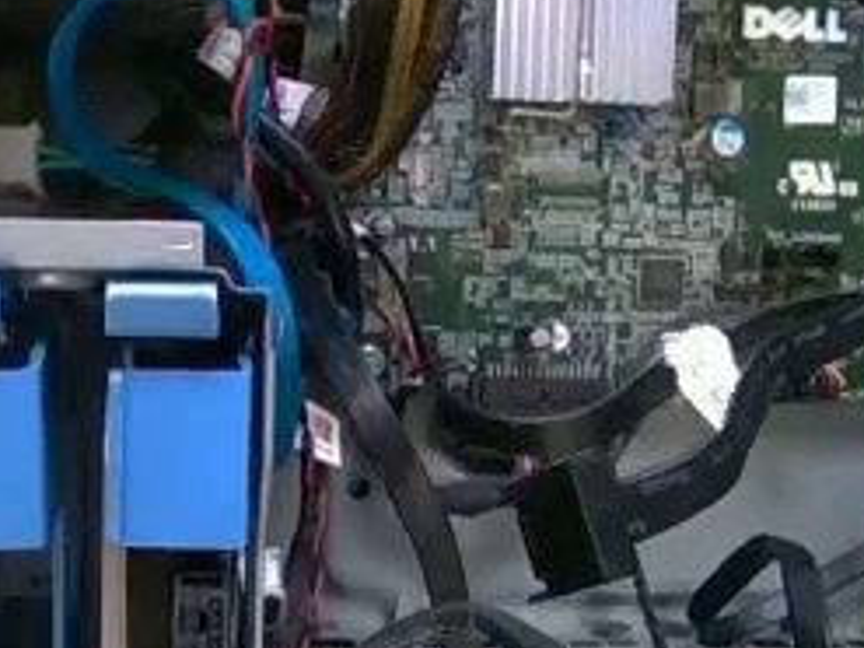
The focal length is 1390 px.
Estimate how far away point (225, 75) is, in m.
0.253
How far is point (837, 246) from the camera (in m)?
0.342
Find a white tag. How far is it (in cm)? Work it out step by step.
Pixel: (701, 352)
Edge pixels: (687, 325), (725, 420)
Span in the image = √((725 − 687)² + (420 − 325)²) = 102 px
Physical span ≈ 2.5 cm
Distance = focal length × physical span ÷ span in the image = 1390 × 2.5 ÷ 102 = 34.1 cm
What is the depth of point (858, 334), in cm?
34.1
